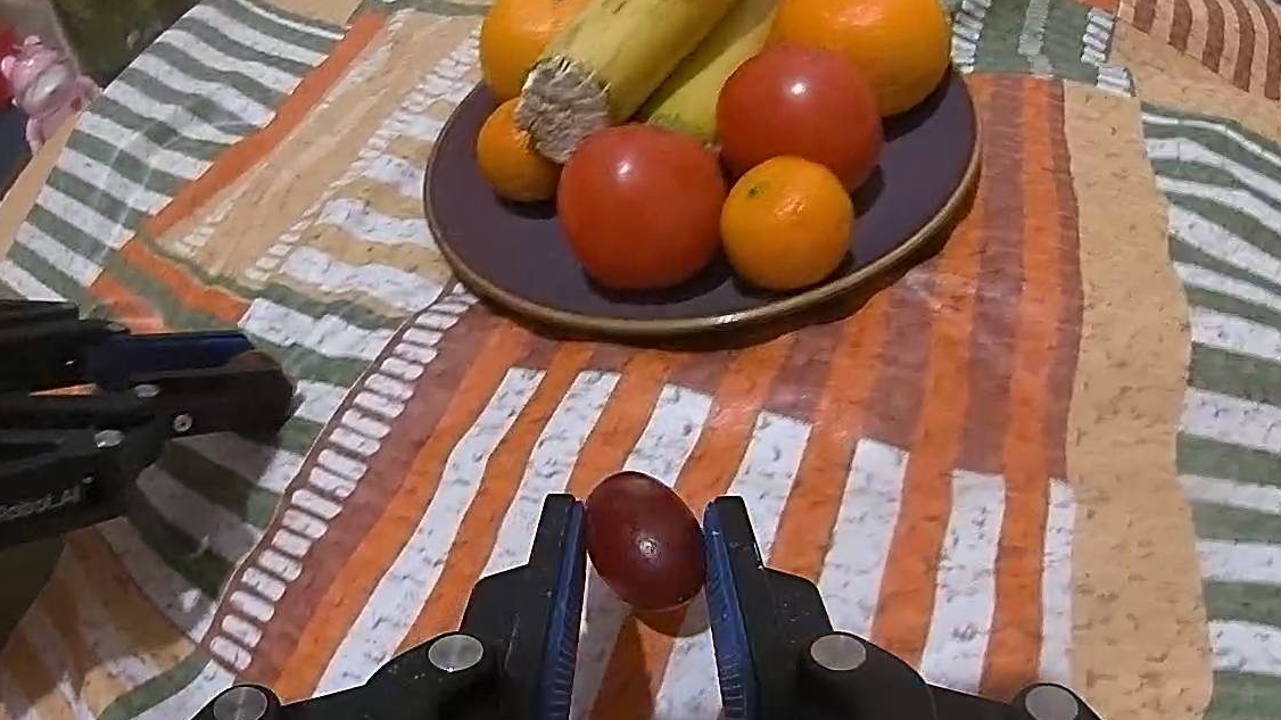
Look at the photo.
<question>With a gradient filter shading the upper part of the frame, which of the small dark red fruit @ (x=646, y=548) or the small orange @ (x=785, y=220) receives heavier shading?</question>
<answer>the small orange</answer>
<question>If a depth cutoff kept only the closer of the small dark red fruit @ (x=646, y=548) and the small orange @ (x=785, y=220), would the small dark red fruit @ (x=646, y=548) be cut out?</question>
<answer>no</answer>
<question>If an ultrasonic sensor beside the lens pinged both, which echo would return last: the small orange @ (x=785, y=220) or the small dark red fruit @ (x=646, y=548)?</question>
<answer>the small orange</answer>
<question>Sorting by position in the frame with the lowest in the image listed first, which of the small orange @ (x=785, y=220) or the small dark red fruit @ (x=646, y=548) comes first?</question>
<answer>the small dark red fruit</answer>
